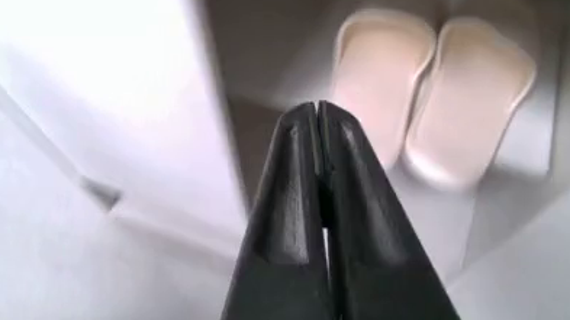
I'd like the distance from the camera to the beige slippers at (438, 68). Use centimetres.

about 37.8 cm

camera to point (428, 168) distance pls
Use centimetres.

about 35.9 cm

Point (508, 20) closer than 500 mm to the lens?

yep

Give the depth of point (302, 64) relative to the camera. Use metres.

about 0.443 m

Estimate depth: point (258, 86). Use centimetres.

about 43.9 cm

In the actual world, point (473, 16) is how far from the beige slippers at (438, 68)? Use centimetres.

about 5.2 cm

